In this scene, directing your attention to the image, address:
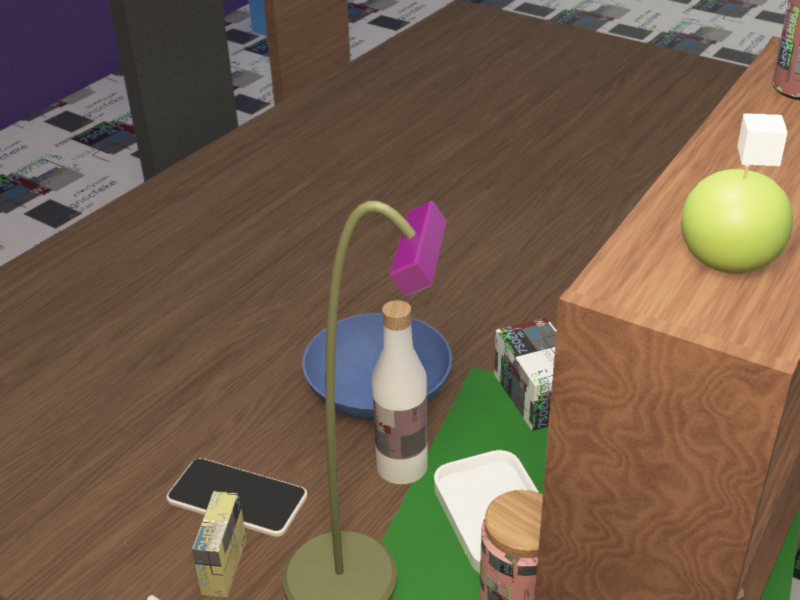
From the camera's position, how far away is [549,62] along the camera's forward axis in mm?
2124

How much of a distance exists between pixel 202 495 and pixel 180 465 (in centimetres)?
6.7

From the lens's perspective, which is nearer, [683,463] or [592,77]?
[683,463]

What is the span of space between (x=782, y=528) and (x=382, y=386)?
0.46m

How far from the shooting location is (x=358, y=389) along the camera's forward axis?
1345 millimetres

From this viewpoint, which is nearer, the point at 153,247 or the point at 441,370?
the point at 441,370

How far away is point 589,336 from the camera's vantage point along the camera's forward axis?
0.72 meters

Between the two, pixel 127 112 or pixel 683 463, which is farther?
pixel 127 112

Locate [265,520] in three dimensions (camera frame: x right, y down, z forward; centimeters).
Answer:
(-14.9, 24.4, 116.9)

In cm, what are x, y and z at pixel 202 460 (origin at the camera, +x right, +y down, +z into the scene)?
(-23.3, 18.9, 124.5)

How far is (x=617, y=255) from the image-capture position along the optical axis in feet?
2.47

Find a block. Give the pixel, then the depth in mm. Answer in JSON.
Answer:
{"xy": [762, 139], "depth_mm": 836}

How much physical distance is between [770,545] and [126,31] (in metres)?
1.41

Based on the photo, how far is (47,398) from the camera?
1.35 metres

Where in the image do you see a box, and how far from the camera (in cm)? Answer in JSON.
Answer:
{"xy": [219, 544], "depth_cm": 106.0}

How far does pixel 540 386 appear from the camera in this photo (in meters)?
1.24

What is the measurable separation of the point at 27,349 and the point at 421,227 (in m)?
0.81

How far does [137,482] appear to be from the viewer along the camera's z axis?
1.23 metres

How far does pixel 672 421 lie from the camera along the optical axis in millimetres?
717
